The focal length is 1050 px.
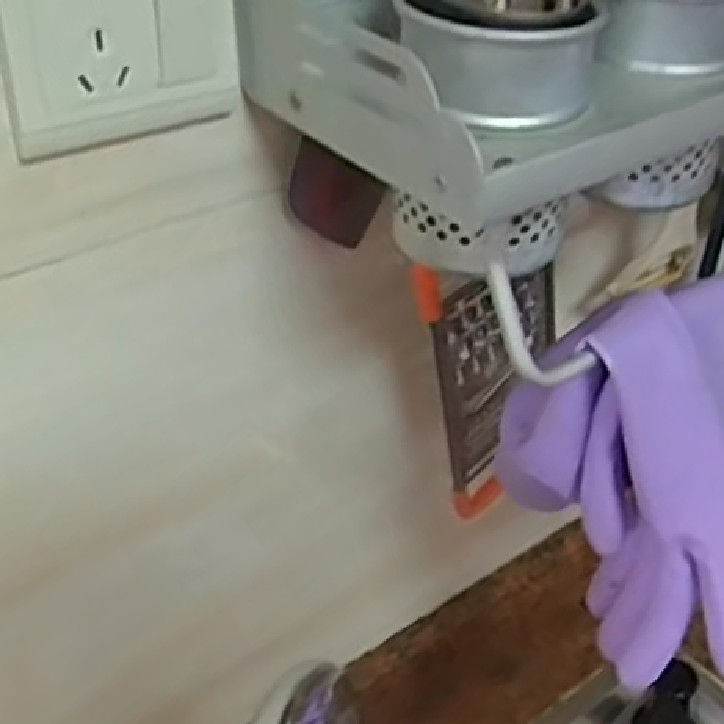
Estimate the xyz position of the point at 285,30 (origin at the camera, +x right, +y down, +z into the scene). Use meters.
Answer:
(-0.027, -0.120, 0.378)

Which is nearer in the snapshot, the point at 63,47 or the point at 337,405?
the point at 63,47

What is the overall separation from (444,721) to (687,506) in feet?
1.125

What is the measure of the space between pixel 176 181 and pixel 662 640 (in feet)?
0.925

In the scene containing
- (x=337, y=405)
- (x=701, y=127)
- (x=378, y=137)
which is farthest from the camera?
(x=337, y=405)

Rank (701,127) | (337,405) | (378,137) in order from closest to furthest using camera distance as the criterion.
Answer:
(378,137)
(701,127)
(337,405)

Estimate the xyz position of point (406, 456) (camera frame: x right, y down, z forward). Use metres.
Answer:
(0.027, 0.056, 0.630)

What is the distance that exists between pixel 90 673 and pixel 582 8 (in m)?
0.416

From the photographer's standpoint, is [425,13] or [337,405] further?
[337,405]

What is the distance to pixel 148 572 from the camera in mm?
556

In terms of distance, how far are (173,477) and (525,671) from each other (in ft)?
1.091

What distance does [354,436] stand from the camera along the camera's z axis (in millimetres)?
576

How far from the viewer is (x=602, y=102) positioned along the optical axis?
384 mm

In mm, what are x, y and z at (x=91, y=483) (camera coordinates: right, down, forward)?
(-128, 58, 510)

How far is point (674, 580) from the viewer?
17.13 inches

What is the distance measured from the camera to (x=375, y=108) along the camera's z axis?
1.146 feet

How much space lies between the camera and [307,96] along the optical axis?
1.256 feet

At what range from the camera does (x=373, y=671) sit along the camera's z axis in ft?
2.219

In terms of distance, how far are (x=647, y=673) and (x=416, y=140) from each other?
0.264 m

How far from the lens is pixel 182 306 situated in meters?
0.469

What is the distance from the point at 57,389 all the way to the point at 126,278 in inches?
2.40

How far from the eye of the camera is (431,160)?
1.093 ft

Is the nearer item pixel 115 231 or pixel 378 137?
pixel 378 137
